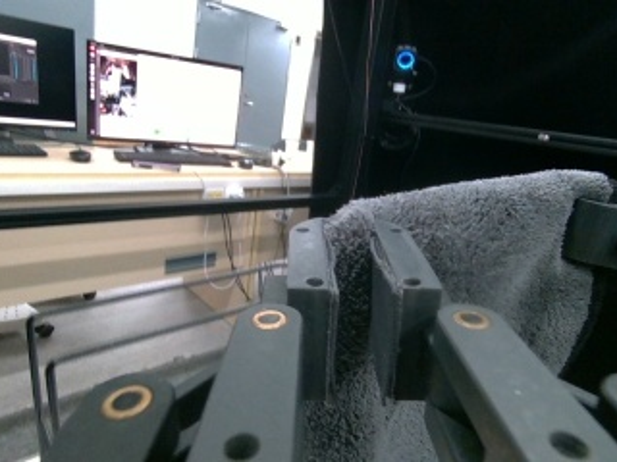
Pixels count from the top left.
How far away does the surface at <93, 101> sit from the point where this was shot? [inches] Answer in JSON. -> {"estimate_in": 61.1}
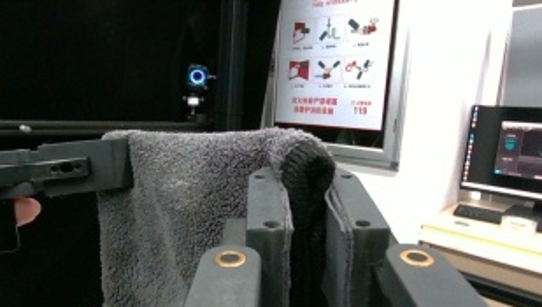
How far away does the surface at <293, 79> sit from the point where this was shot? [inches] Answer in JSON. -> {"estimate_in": 64.2}
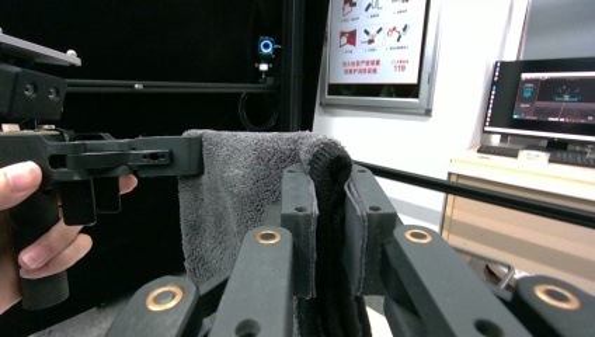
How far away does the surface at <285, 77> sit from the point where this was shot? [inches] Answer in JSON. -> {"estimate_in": 58.3}
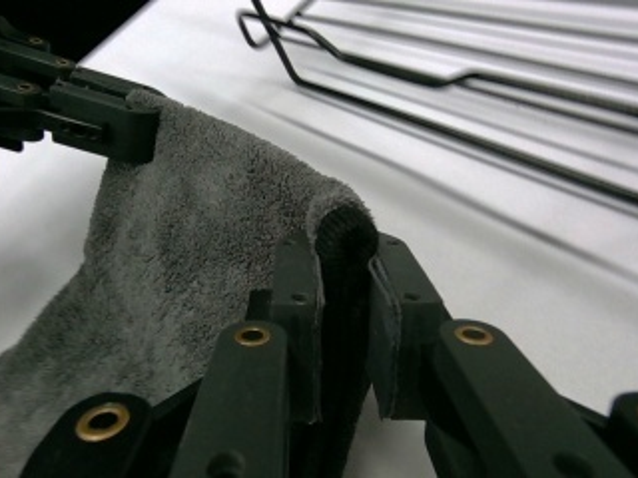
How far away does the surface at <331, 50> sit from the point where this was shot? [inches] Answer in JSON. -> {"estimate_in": 10.4}
